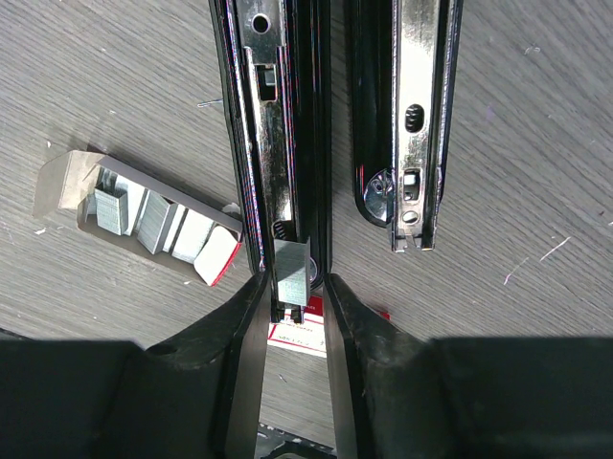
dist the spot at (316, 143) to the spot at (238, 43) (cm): 4
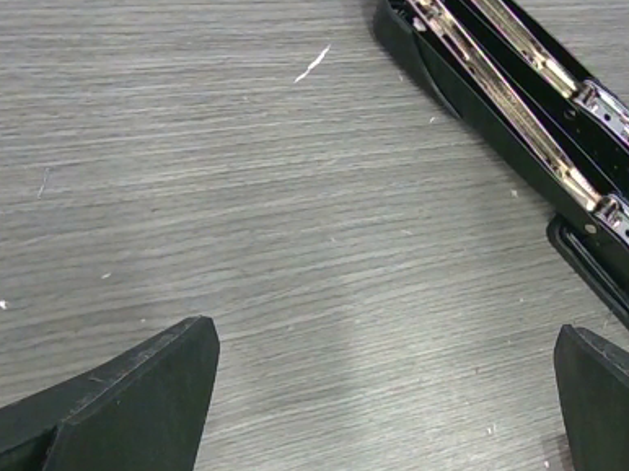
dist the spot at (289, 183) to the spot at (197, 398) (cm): 15
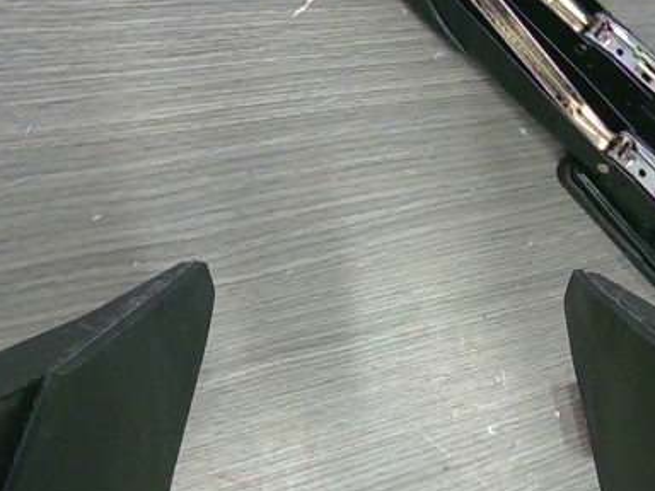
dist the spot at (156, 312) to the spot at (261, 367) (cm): 15
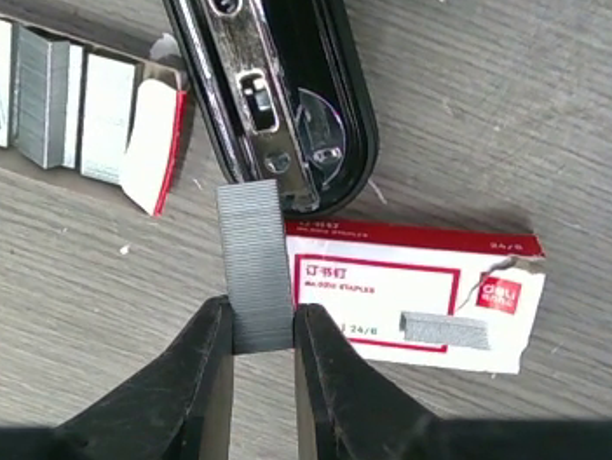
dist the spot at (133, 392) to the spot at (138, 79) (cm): 10
